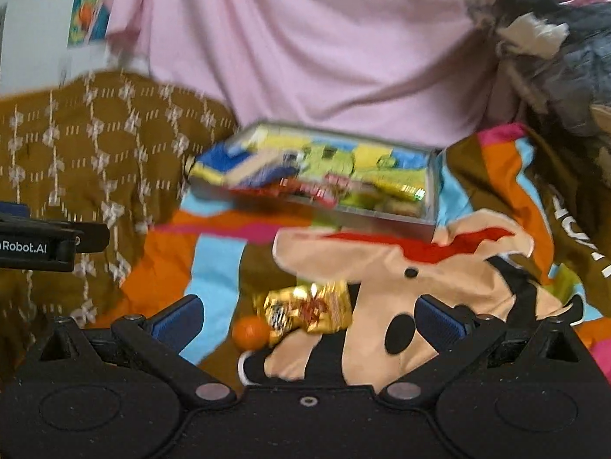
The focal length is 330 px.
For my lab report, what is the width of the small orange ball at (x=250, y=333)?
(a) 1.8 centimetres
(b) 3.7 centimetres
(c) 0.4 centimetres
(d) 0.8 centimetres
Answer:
b
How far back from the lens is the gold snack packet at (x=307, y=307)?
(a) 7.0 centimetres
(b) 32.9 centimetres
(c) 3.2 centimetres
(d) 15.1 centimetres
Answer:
b
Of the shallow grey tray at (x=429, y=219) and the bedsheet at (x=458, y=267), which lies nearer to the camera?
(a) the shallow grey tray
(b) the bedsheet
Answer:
b
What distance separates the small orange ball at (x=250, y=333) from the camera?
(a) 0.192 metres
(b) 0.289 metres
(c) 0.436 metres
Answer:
b
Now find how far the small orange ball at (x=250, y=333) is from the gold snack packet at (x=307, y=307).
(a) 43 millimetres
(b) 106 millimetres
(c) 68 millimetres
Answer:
c
